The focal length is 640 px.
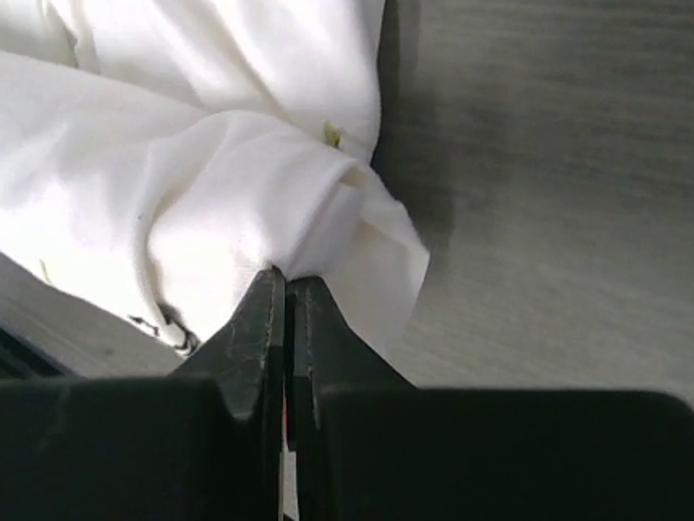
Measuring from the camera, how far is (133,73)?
20.7 cm

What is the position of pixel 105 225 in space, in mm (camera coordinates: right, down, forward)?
(-66, -9, 168)

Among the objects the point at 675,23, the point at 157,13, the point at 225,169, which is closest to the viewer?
the point at 675,23

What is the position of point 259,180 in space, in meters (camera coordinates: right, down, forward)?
(-0.021, -0.019, 0.147)

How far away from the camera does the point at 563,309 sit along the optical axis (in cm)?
16.8

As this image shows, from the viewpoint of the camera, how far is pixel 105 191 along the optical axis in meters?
0.170

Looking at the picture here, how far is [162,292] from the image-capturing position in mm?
171

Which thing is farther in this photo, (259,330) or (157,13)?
(157,13)

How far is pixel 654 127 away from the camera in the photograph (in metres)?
0.131

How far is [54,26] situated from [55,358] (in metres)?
0.281

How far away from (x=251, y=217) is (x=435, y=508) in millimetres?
116

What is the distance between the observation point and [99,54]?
0.213m

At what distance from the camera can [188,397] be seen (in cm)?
3.6

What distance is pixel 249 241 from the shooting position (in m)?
0.142

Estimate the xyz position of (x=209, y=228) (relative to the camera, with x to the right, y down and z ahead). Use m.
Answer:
(-0.033, -0.008, 0.150)

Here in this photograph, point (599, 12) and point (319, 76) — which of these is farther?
point (319, 76)

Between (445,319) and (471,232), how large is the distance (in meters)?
0.034

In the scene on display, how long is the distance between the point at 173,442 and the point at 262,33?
0.149 metres

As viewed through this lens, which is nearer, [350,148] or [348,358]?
[348,358]

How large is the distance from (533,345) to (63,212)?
0.137 m

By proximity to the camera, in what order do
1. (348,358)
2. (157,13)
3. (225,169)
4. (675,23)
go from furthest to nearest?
(157,13)
(225,169)
(675,23)
(348,358)

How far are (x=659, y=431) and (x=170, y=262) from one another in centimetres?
14.2

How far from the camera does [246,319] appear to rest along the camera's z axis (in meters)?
0.107
